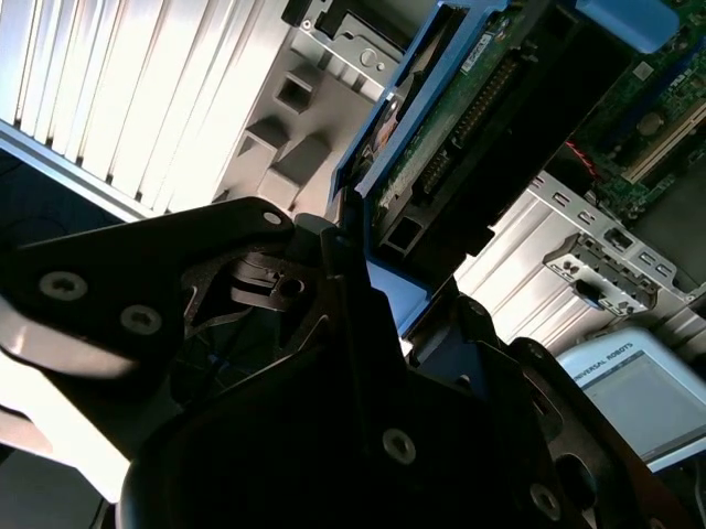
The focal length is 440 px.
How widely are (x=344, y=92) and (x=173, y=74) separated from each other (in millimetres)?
183

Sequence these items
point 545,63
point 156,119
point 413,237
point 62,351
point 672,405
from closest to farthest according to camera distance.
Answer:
point 62,351 → point 545,63 → point 413,237 → point 156,119 → point 672,405

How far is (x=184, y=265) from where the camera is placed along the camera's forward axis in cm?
8.8

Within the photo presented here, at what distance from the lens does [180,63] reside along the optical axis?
447 mm

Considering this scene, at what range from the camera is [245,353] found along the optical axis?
4.619ft

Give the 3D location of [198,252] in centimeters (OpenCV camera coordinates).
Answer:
(-3.2, -0.2, 9.2)

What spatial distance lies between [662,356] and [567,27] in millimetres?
514

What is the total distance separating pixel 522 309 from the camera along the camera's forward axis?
52.5 cm

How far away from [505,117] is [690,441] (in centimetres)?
62.2

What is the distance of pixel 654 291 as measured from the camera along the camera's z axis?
13.95 inches

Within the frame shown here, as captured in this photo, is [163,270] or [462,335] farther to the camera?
[462,335]

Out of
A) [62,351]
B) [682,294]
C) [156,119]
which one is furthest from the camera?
[156,119]

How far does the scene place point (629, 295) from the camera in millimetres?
349

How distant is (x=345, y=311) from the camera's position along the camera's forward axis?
0.090 meters

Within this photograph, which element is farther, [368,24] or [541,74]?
[368,24]

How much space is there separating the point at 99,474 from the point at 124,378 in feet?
0.052

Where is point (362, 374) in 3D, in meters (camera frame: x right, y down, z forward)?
(0.002, 0.020, 0.078)

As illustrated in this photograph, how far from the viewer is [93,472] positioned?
2.78 inches

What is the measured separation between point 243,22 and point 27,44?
24.5 centimetres

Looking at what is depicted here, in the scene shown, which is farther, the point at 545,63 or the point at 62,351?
the point at 545,63

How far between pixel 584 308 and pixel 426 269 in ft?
1.511

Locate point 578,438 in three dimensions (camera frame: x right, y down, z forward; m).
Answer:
(0.055, 0.042, 0.104)

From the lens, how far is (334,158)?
0.464 m
